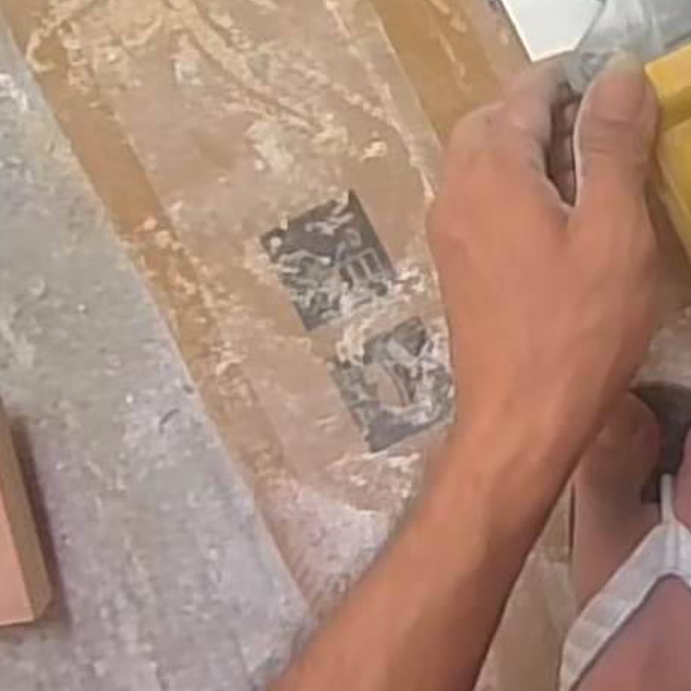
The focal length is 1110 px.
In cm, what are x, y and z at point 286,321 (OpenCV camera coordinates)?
(-2.5, -1.2, 50.1)

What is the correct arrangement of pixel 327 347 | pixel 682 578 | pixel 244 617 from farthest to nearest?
pixel 244 617 → pixel 327 347 → pixel 682 578

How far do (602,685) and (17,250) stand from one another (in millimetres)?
319

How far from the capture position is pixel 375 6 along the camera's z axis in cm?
45.2

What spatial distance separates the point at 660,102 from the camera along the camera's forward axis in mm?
359

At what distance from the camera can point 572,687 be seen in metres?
0.470

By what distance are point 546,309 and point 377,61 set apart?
167 millimetres

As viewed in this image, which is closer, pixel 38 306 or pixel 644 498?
pixel 644 498

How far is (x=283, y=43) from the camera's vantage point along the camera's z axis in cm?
46.7

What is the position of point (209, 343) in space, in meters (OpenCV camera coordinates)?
(-0.060, -0.002, 0.507)

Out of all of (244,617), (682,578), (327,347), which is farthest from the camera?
(244,617)

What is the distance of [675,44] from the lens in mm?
354

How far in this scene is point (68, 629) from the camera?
1.883 feet

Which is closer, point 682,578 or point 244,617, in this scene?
point 682,578

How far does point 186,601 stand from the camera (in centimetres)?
56.1

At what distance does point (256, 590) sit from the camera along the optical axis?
55.3cm

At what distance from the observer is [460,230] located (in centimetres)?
36.5

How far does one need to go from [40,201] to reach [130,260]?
54 millimetres

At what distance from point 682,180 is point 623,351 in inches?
2.91

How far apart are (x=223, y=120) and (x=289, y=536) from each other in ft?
0.625

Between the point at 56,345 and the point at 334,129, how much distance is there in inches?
6.78

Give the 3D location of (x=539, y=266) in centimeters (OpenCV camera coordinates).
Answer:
(6.1, -2.5, 34.6)
